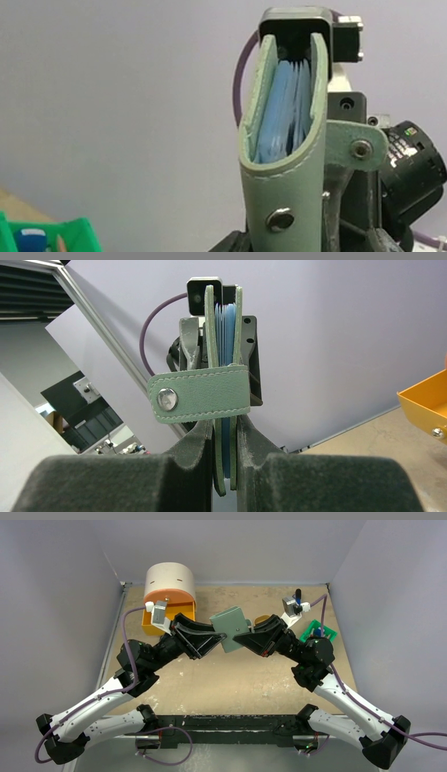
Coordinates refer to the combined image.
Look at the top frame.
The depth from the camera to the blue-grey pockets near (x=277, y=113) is 13 cm.
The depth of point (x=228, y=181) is 81 cm.
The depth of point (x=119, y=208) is 88 cm.
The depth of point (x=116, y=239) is 89 cm.
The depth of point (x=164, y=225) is 86 cm.
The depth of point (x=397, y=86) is 75 cm.
